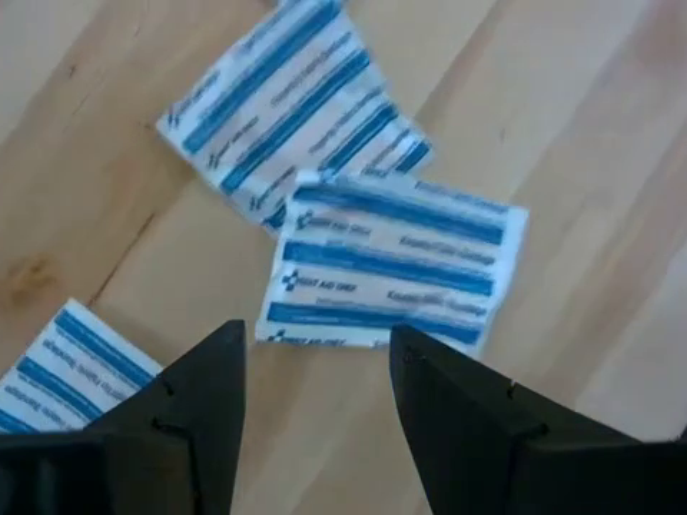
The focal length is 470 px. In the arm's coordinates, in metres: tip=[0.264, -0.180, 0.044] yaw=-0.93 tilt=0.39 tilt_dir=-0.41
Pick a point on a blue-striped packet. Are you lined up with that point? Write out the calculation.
Blue-striped packet: at (288, 109)
Spot straight below the gripper: (281, 310)
Error right in the picture ≈ 0.003 m
Error up in the picture ≈ 0.058 m
Picture right, in the arm's axes = (cos(yaw), sin(yaw)) = (cos(-0.93), sin(-0.93)) = (0.598, -0.802)
Picture up, in the arm's axes = (-sin(yaw), cos(yaw)) = (0.802, 0.598)
Move = error right × picture right + error up × picture up = 0.003 × (0.598, -0.802) + 0.058 × (0.802, 0.598) = (0.048, 0.032) m
Goal = tip + move = (0.264, -0.180) + (0.048, 0.032) = (0.312, -0.148) m
Distance to move = √(0.048² + 0.032²) = 0.058 m
Lined up (within 0.02 m)? 0.058 ≥ 0.02, so no
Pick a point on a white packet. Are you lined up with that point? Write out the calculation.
White packet: at (397, 251)
Spot straight below the gripper: (281, 310)
Error right in the picture ≈ 0.039 m
Error up in the picture ≈ 0.016 m
Picture right, in the arm's axes = (cos(yaw), sin(yaw)) = (cos(-0.93), sin(-0.93)) = (0.598, -0.802)
Picture up, in the arm's axes = (-sin(yaw), cos(yaw)) = (0.802, 0.598)
Move = error right × picture right + error up × picture up = 0.039 × (0.598, -0.802) + 0.016 × (0.802, 0.598) = (0.036, -0.022) m
Goal = tip + move = (0.264, -0.180) + (0.036, -0.022) = (0.300, -0.202) m
Distance to move = √(0.036² + (-0.022)²) = 0.042 m
Lined up (within 0.02 m)? 0.042 ≥ 0.02, so no
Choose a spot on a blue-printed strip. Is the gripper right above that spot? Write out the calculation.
Blue-printed strip: at (342, 258)
Spot straight below the gripper: (281, 310)
Error right in the picture ≈ 0.020 m
Error up in the picture ≈ 0.015 m
Picture right, in the arm's axes = (cos(yaw), sin(yaw)) = (cos(-0.93), sin(-0.93)) = (0.598, -0.802)
Picture up, in the arm's axes = (-sin(yaw), cos(yaw)) = (0.802, 0.598)
Move = error right × picture right + error up × picture up = 0.020 × (0.598, -0.802) + 0.015 × (0.802, 0.598) = (0.024, -0.007) m
Goal = tip + move = (0.264, -0.180) + (0.024, -0.007) = (0.288, -0.187) m
Distance to move = √(0.024² + (-0.007)²) = 0.025 m
Lined up (within 0.02 m)? 0.025 ≥ 0.02, so no
